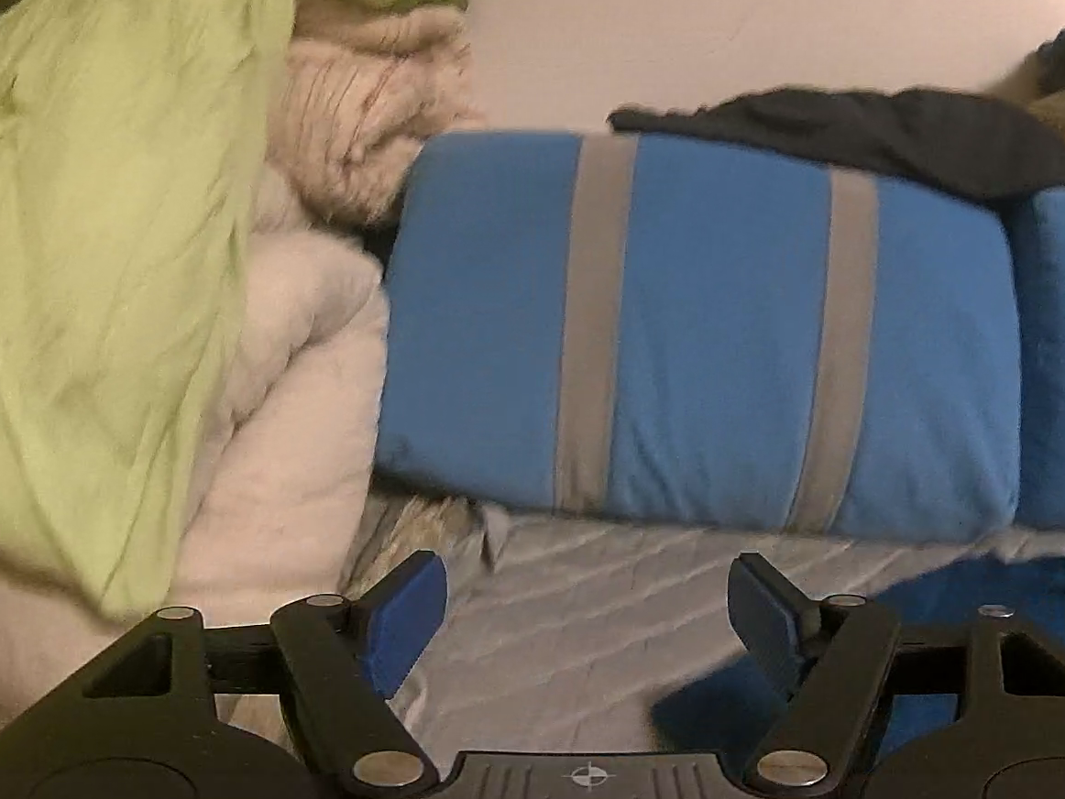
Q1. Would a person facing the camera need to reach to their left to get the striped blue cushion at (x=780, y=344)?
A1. yes

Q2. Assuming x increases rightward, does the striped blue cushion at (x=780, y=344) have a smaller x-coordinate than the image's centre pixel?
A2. no

